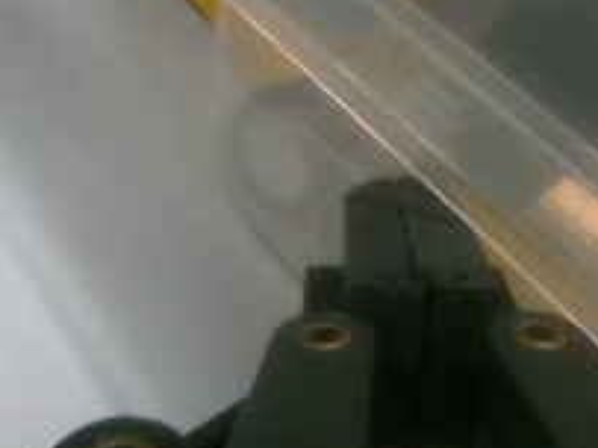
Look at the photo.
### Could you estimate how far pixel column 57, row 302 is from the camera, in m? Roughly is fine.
0.17

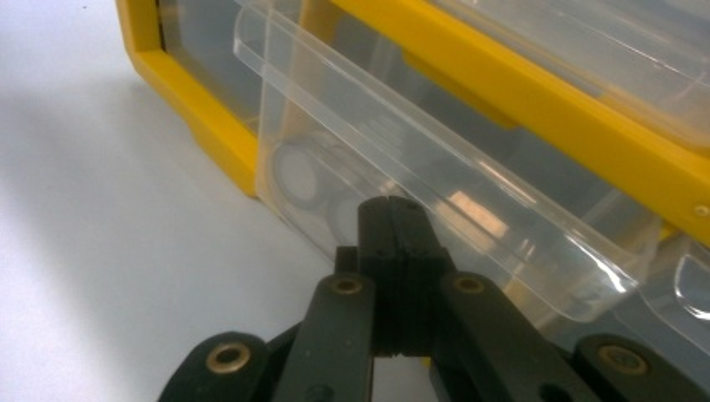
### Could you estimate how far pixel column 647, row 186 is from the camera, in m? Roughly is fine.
0.08

